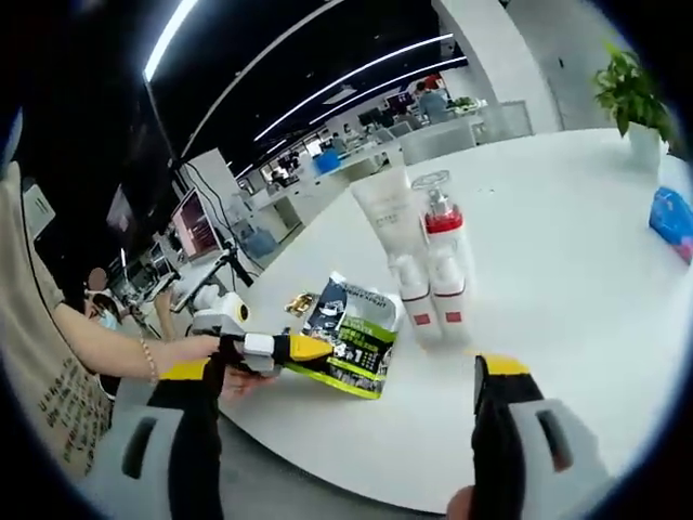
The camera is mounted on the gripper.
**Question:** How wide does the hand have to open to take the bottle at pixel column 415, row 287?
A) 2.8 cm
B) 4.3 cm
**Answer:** A

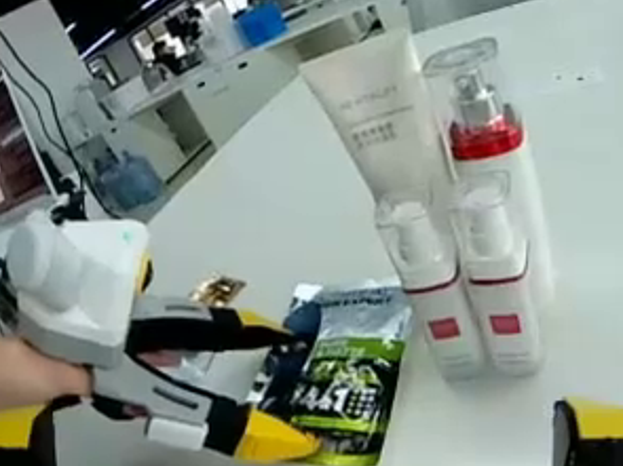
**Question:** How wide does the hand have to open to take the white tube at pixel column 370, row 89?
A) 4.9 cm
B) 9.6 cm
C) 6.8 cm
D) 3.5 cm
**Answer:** A

